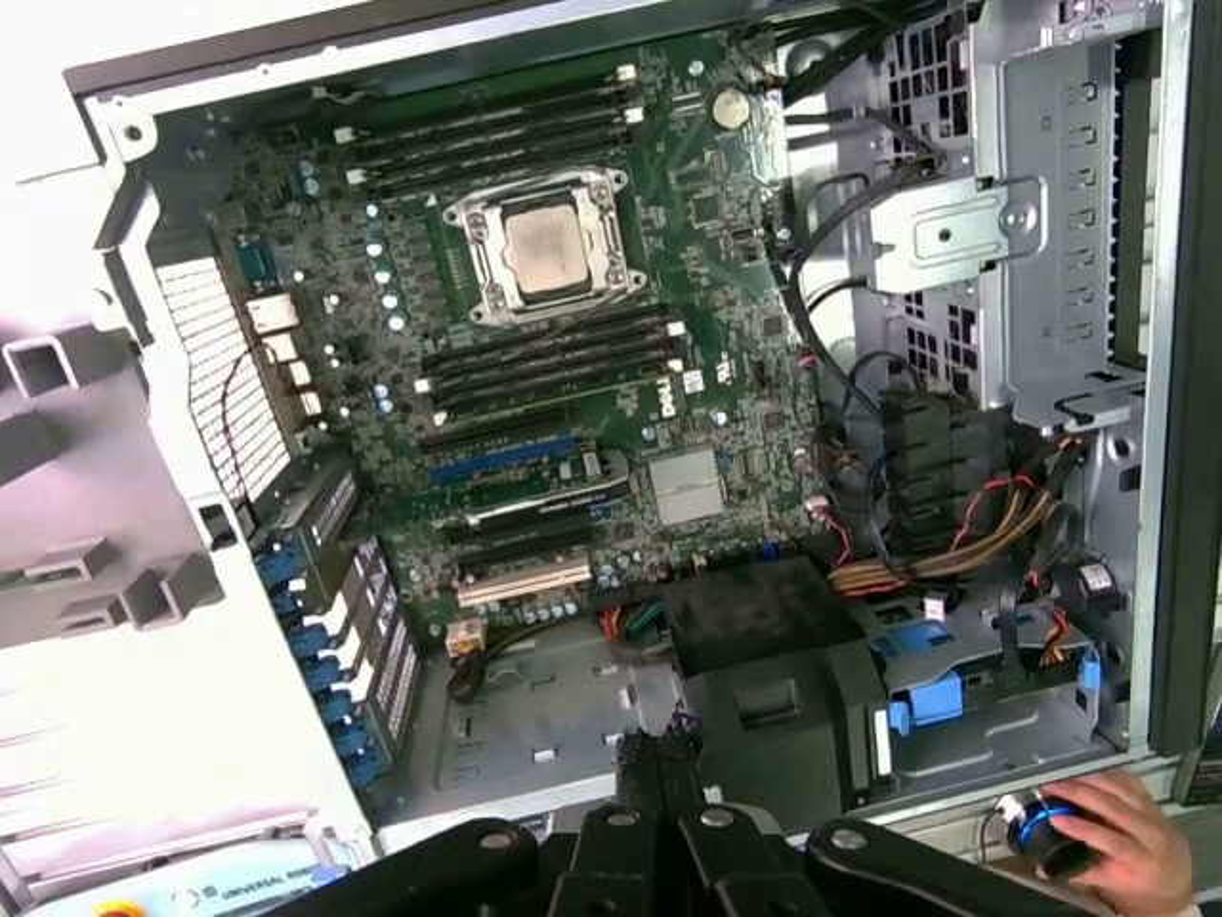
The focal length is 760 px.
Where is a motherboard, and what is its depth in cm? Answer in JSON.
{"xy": [537, 329], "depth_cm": 43.9}
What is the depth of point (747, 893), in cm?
9.2
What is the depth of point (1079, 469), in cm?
39.6
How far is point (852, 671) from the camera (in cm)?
38.5
